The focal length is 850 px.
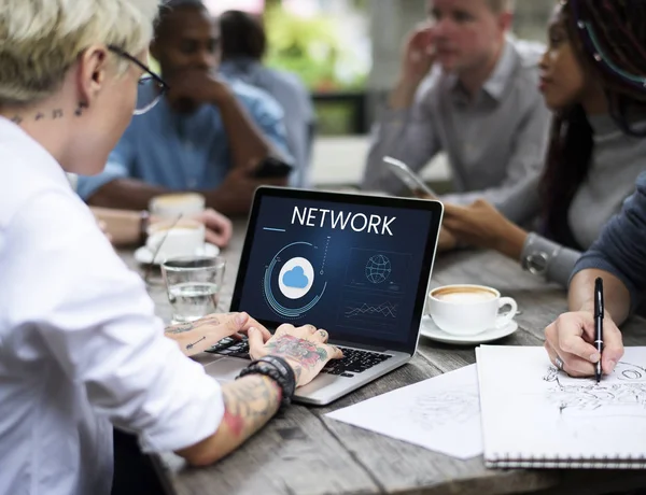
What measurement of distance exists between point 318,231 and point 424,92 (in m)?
1.98

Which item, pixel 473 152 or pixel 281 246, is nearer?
pixel 281 246

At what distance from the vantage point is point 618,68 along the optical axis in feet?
5.90

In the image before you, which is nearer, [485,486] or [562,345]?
[485,486]

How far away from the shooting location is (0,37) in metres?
0.97

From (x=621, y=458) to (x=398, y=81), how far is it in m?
2.39

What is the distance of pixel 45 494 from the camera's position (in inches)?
41.2

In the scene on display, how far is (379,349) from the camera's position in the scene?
1.25 m

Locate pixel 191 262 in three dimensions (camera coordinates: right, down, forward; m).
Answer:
(-0.25, 0.03, 1.59)

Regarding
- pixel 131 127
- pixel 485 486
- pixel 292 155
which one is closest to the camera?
pixel 485 486

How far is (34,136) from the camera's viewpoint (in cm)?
102

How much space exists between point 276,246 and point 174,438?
19.6 inches

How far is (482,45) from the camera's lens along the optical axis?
298cm

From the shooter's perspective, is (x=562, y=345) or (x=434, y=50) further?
(x=434, y=50)

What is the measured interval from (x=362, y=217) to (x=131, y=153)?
71.5 inches

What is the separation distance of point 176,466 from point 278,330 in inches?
12.9

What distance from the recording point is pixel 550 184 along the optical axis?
2057 millimetres

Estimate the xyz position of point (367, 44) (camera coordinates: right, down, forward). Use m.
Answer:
(0.26, -1.18, 4.93)

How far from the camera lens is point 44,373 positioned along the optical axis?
3.30ft

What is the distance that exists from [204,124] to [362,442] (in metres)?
2.14

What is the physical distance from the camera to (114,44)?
3.44 ft

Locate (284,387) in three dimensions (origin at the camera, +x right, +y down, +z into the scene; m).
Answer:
(-0.05, 0.18, 1.06)

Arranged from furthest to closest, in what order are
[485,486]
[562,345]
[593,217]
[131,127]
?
[131,127] > [593,217] > [562,345] > [485,486]
